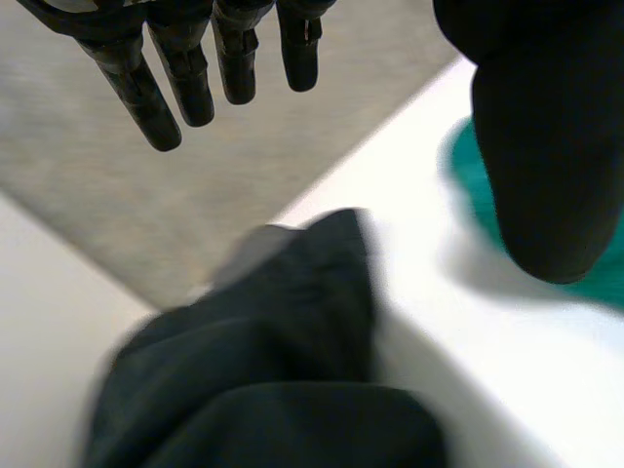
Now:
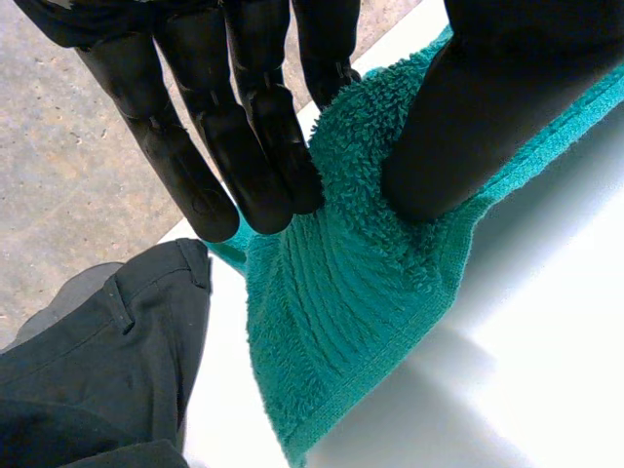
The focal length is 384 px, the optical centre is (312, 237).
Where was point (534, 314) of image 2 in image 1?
out of view
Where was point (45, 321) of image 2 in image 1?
[228, 271]
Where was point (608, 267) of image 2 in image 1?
out of view
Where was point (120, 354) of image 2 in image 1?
[304, 307]
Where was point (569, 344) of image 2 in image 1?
out of view
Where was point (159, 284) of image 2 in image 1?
[338, 249]
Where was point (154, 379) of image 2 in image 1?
[351, 334]
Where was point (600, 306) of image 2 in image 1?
out of view
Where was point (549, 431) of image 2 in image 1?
out of view
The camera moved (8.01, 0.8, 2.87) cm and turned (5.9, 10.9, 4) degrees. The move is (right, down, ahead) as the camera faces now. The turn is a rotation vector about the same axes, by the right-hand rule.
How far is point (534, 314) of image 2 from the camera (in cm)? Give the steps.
Match in image 1: out of view, so can't triangulate
Depth ~ 16.5 cm
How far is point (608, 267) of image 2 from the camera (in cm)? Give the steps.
Match in image 1: out of view, so can't triangulate
Depth ~ 16.3 cm
